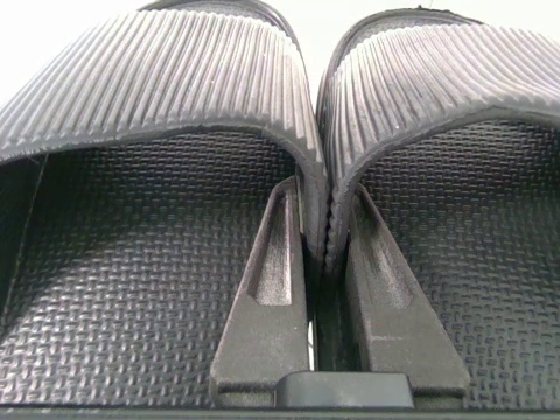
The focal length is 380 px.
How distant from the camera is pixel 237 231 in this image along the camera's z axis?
111 mm

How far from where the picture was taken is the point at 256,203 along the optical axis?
0.118 meters

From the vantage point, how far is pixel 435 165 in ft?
0.379

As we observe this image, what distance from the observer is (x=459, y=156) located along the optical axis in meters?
0.116

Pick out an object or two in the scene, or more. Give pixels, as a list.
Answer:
- black slippers (153, 233)

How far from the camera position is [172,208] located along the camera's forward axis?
115mm

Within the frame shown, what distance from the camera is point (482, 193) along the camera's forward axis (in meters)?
0.116

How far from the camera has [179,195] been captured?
0.116 m
